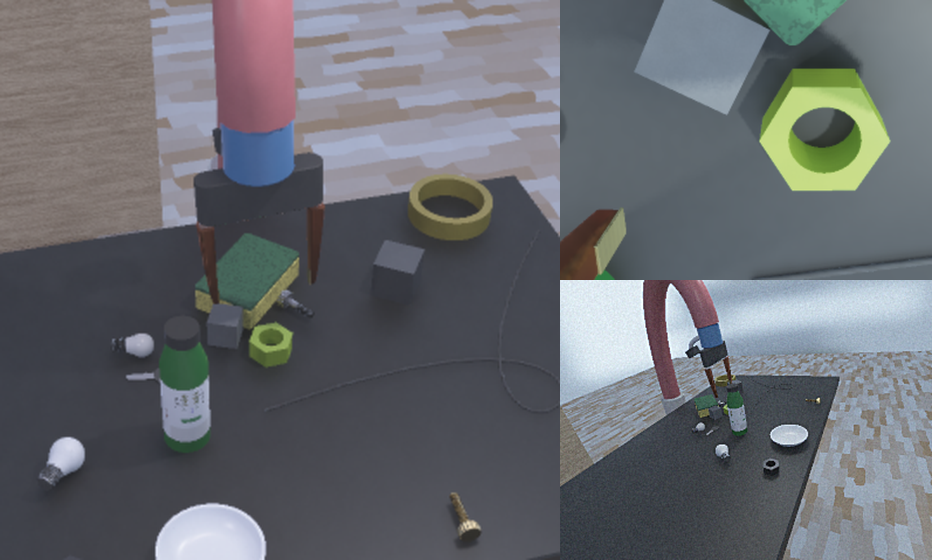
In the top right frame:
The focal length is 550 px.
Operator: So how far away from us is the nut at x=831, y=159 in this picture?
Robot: 19.7 centimeters or so.
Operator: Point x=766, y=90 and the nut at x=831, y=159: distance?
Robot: Looks like 3.5 centimeters.
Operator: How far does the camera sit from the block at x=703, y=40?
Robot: Close to 16.3 centimeters.
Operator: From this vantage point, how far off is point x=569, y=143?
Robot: Around 21.6 centimeters.
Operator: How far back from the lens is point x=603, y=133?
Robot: Somewhere near 21.3 centimeters.
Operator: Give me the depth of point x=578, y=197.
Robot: The camera is 22.6 centimeters from point x=578, y=197.
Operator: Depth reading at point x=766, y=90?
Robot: 19.9 centimeters.
